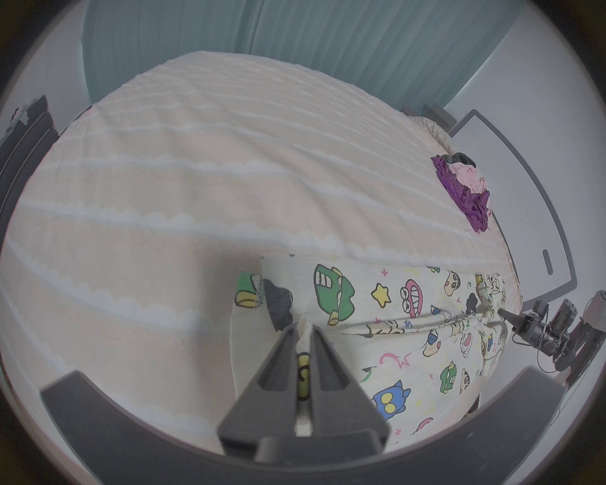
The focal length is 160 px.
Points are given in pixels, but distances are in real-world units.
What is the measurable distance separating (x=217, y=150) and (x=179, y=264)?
5.61 inches

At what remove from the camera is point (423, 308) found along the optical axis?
0.491 feet

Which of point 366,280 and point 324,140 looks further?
point 324,140

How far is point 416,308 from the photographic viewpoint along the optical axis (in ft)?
0.479

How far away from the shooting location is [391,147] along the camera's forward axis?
367mm

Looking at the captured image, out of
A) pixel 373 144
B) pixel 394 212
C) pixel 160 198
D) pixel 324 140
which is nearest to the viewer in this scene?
pixel 160 198

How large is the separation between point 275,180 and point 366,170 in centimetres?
17.3

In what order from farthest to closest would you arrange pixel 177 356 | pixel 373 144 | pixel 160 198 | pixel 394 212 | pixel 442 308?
1. pixel 373 144
2. pixel 394 212
3. pixel 442 308
4. pixel 160 198
5. pixel 177 356

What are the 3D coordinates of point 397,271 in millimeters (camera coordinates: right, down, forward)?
(100, 30, 156)

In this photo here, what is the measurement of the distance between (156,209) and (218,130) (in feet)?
0.470

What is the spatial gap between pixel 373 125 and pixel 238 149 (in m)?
0.450

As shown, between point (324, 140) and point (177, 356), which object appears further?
point (324, 140)

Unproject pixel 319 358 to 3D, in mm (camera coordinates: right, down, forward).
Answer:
(7, 50, 61)

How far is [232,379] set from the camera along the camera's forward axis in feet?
0.287

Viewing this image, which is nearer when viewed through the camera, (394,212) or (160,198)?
(160,198)

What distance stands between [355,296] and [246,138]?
232 millimetres

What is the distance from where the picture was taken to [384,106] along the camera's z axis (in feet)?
2.232

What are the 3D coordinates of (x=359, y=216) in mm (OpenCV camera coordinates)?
(71, -33, 197)

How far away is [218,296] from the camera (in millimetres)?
111

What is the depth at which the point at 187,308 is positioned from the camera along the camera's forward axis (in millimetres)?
99

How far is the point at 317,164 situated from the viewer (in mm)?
213

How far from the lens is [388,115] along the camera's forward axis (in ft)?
1.934

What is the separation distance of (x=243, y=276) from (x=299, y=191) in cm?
11.2
